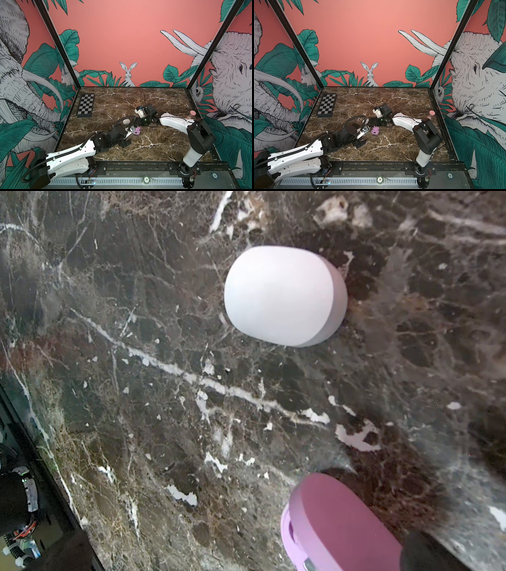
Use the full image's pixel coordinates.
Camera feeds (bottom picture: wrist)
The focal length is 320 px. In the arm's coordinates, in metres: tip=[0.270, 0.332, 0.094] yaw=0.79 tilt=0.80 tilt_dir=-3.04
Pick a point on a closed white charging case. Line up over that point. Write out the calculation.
Closed white charging case: pixel (284, 296)
Spot straight below the gripper: (289, 514)
Error right in the picture ≈ -0.012 m
Error up in the picture ≈ 0.081 m
Picture right, in the arm's axes = (cos(yaw), sin(yaw)) = (cos(0.79), sin(0.79)) = (0.704, 0.710)
Picture up, in the arm's axes = (-sin(yaw), cos(yaw)) = (-0.710, 0.704)
Move = error right × picture right + error up × picture up = -0.012 × (0.704, 0.710) + 0.081 × (-0.710, 0.704) = (-0.066, 0.049) m
New position = tip + move = (0.270, 0.332) + (-0.066, 0.049) = (0.204, 0.381) m
Distance to move = √((-0.066)² + 0.049²) = 0.082 m
Already lined up (within 0.02 m)? 0.082 ≥ 0.02, so no
